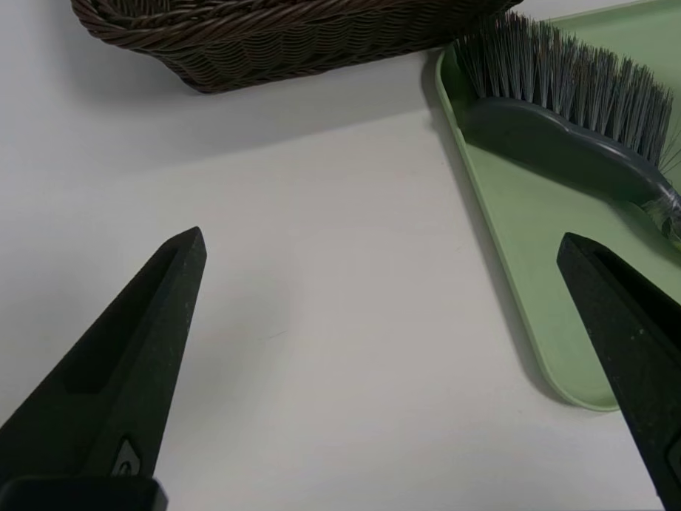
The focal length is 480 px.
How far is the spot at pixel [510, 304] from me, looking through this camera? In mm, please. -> It's about 297 millimeters away.
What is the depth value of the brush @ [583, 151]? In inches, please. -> Roughly 11.3 inches from the viewpoint.
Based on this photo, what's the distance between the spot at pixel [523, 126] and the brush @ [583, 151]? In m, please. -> Roughly 0.039 meters.
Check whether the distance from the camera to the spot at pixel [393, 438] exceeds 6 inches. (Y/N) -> Y
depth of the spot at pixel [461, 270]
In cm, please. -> Roughly 30.4 centimeters from the viewpoint.
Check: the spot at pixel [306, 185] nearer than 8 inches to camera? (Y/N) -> N
